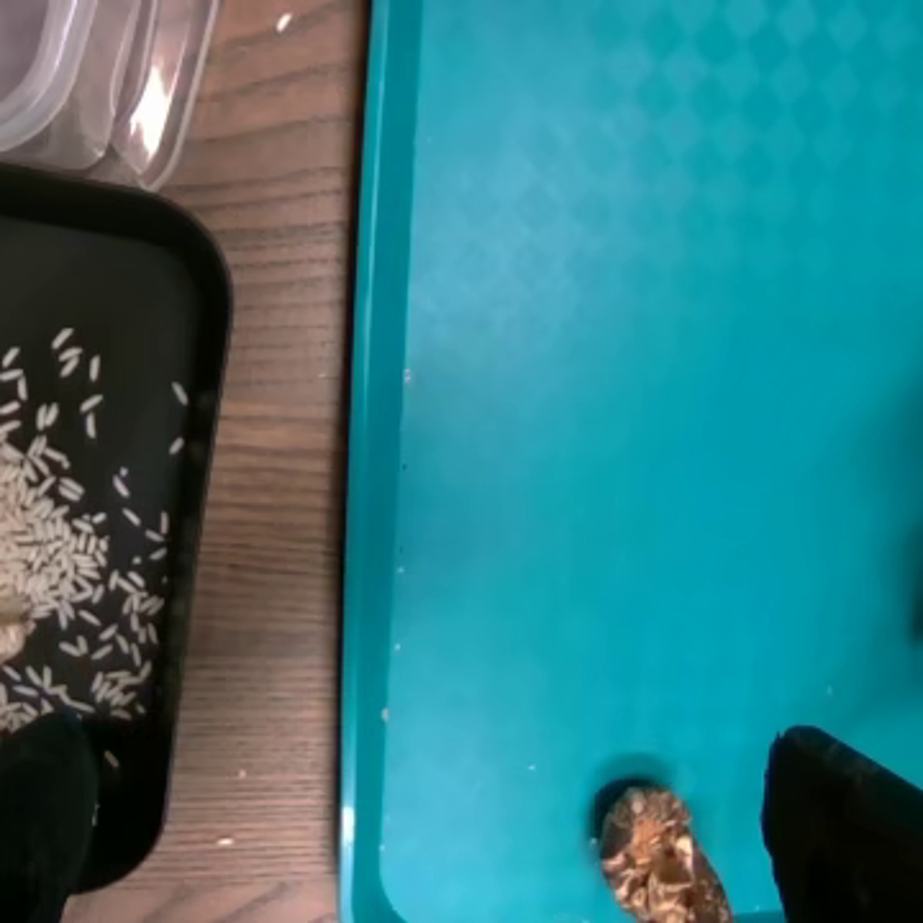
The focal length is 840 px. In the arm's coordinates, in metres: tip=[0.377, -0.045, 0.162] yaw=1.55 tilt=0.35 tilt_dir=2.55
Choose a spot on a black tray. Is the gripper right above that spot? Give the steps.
Black tray: pixel (16, 255)
Where the gripper would land: (322, 486)
Offset right in the picture ≈ -0.082 m
Offset up in the picture ≈ 0.067 m
Picture right, in the arm's axes = (cos(yaw), sin(yaw)) = (cos(1.55), sin(1.55)) = (0.021, 1.000)
Picture up, in the arm's axes = (-sin(yaw), cos(yaw)) = (-1.000, 0.021)
Move = offset right × picture right + offset up × picture up = -0.082 × (0.021, 1.000) + 0.067 × (-1.000, 0.021) = (-0.069, -0.081) m
New position = tip + move = (0.377, -0.045) + (-0.069, -0.081) = (0.308, -0.126) m
Length of the move = √((-0.069)² + (-0.081)²) = 0.106 m
Lined up (within 0.02 m)? 0.106 ≥ 0.02, so no
